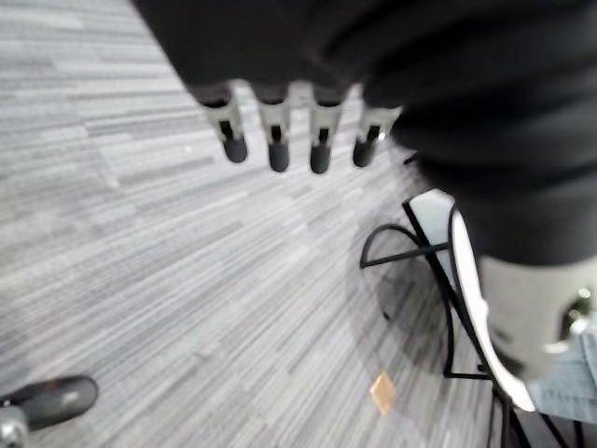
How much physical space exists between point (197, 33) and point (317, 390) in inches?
31.98

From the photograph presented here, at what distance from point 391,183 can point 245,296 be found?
3.052ft

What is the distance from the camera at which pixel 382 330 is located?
38.89 inches

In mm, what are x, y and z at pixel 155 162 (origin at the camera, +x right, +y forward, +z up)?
(-323, 605, 149)

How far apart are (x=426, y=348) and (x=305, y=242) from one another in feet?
2.409

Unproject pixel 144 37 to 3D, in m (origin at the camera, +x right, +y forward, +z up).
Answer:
(-0.377, 0.656, 0.453)

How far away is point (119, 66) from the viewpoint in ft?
1.981

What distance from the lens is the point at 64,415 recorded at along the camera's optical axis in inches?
15.87

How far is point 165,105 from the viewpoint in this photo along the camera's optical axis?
651 millimetres

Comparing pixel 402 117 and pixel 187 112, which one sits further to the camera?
pixel 187 112

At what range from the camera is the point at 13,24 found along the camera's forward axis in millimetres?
496

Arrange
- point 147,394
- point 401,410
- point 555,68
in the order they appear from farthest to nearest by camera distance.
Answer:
point 401,410 > point 147,394 > point 555,68

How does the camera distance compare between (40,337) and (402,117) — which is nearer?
(402,117)

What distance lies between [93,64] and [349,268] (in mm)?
831

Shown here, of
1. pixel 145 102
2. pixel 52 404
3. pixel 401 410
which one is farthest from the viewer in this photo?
pixel 401 410

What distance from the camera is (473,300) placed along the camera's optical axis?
0.760 metres

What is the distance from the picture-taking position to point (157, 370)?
0.511m

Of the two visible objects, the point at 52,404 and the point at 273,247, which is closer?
the point at 52,404

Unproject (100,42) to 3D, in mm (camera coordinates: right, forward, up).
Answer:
(-431, 588, 398)

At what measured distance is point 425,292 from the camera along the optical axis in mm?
1277

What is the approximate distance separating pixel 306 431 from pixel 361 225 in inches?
26.38

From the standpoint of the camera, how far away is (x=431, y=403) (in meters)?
1.075

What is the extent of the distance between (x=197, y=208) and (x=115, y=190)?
6.17 inches
